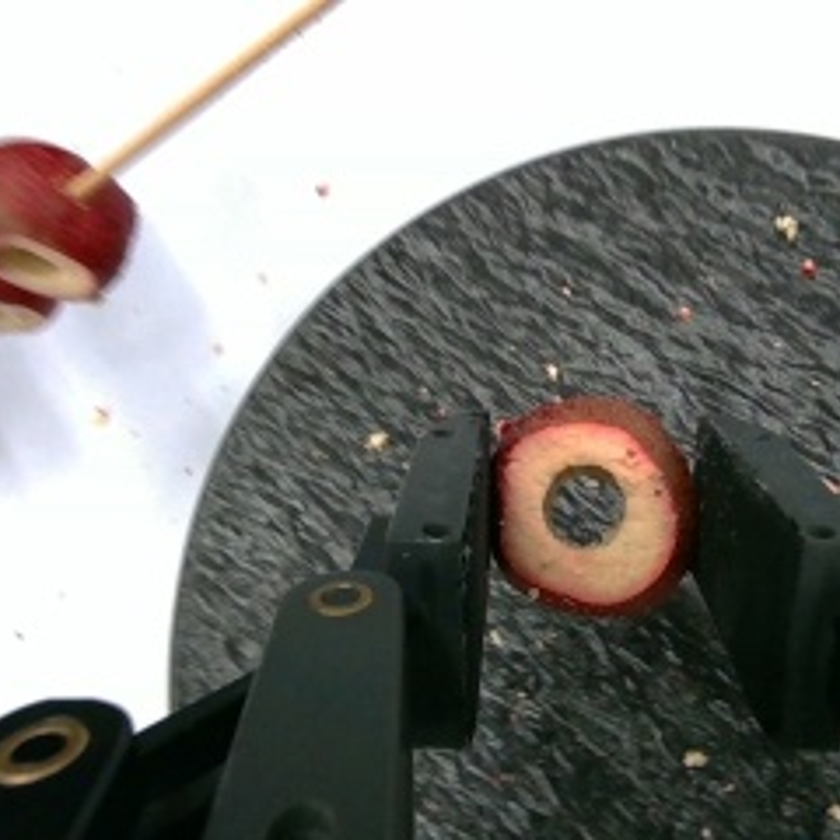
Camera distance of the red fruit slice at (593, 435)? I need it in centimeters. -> 8.4
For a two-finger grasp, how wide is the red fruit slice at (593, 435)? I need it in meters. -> 0.022
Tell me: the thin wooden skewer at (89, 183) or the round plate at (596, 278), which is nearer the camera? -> thin wooden skewer
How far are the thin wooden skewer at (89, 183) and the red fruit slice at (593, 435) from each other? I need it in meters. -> 0.107
